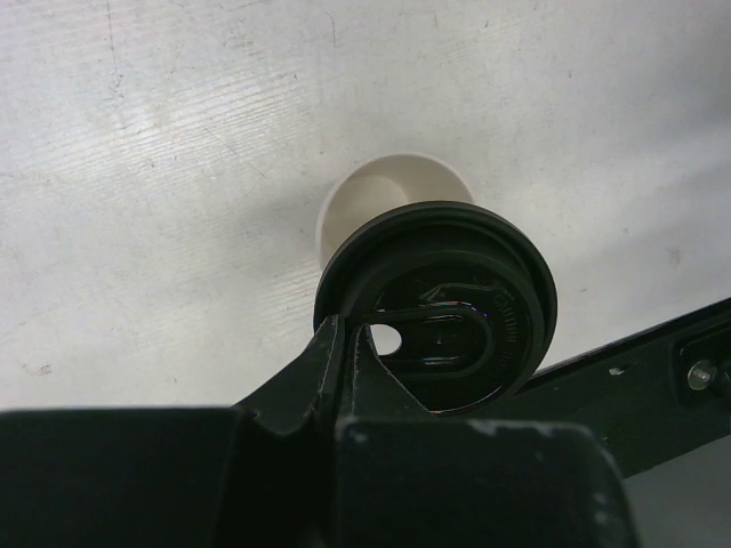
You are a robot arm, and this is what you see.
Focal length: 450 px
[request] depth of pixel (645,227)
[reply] 14.2 inches.
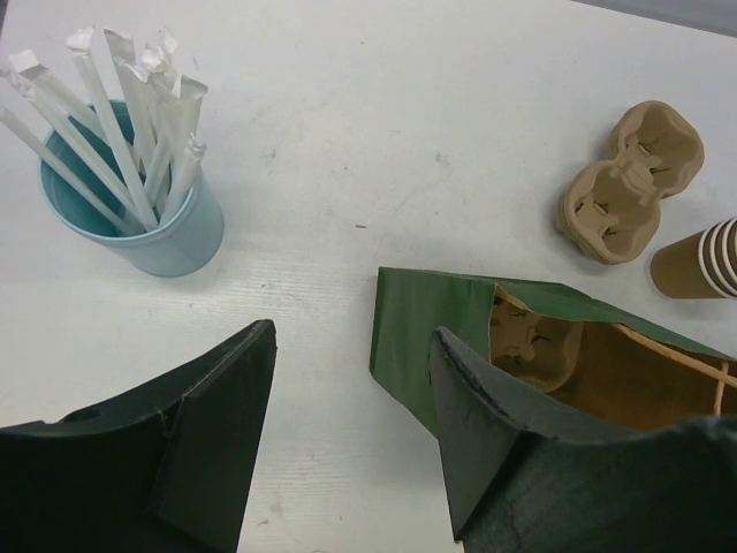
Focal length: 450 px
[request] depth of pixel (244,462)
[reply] 4.6 inches.
